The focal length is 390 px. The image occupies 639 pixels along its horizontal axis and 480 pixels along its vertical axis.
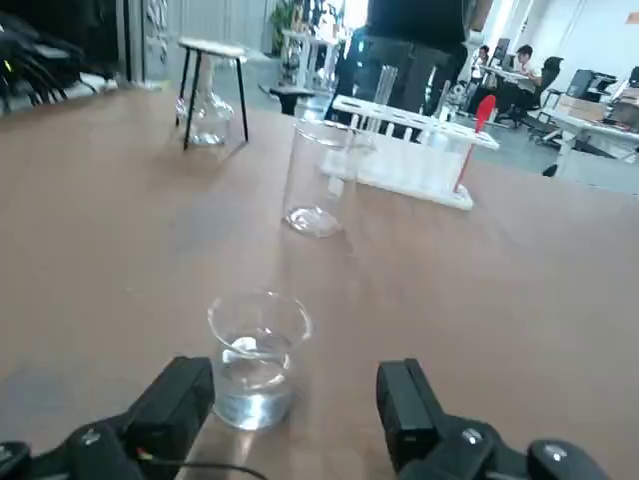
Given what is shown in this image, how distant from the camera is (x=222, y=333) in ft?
0.822

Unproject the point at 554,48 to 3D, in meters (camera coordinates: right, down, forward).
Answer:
(3.177, -2.677, 5.239)

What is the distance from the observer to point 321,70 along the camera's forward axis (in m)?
5.346

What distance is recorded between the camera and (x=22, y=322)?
0.227 meters

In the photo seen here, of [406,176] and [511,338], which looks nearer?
[511,338]

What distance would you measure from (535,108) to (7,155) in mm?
6516

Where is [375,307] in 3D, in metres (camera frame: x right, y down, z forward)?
(0.043, 0.051, 0.309)

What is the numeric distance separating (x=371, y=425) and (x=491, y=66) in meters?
6.433

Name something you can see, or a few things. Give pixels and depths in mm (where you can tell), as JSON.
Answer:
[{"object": "beaker", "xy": [258, 358]}, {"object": "graduated cylinder", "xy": [318, 179], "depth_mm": 365}]

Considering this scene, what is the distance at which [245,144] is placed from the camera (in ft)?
1.938

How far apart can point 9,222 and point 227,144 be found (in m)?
0.316

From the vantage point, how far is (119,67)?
2.465 feet

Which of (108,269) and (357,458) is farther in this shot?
(108,269)

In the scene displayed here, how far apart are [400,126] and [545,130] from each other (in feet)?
20.439

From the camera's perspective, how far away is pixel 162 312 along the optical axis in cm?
25.7

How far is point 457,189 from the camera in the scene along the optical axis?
56.5cm

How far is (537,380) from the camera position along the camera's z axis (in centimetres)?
27.3

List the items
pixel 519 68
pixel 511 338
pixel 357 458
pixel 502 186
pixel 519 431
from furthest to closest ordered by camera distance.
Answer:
1. pixel 519 68
2. pixel 502 186
3. pixel 511 338
4. pixel 519 431
5. pixel 357 458
